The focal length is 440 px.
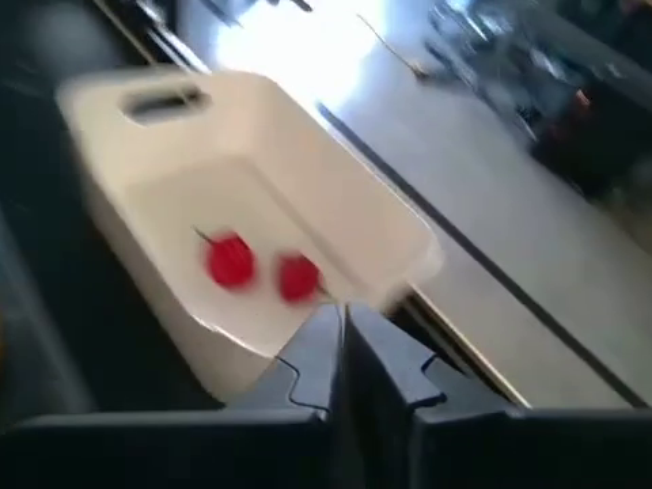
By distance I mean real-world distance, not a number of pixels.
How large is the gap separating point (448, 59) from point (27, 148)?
312.6 centimetres

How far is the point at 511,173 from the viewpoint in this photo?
226.2cm

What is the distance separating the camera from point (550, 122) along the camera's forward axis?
94.21 inches

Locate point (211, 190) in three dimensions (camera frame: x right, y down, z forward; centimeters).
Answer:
(-8.6, -4.0, 32.7)

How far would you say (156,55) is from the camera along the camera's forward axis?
0.424m

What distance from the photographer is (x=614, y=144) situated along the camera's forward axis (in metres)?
2.216

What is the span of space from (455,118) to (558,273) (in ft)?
3.459

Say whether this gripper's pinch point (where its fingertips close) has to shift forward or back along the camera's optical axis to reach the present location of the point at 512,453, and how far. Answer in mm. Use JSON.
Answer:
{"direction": "back", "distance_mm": 72}

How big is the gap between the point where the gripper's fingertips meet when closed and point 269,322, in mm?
172

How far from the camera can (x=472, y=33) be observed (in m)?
3.220

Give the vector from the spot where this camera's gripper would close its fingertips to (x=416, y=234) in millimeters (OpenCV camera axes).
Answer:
(47, -25, 151)

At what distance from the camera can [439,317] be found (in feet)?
0.994

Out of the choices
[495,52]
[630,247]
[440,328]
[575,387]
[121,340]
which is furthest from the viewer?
[495,52]

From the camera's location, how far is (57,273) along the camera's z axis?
250 mm

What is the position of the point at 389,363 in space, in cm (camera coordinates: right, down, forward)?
(1.0, 1.9, 7.2)

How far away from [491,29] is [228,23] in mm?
1908

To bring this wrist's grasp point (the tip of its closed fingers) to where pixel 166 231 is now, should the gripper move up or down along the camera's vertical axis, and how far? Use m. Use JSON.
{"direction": "up", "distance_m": 0.027}

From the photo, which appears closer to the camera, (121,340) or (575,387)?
(121,340)

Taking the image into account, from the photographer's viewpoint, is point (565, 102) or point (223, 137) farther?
point (565, 102)

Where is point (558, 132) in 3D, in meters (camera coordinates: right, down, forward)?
(1.223, -0.590, 2.370)

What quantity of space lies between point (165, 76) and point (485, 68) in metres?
3.041

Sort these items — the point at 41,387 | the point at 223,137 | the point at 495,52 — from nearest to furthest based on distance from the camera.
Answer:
the point at 41,387, the point at 223,137, the point at 495,52

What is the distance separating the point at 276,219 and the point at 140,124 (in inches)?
4.49

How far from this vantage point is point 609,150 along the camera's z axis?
7.349ft

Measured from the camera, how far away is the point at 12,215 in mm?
265

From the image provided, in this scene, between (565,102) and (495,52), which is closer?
(565,102)

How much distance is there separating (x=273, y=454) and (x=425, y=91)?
2770mm
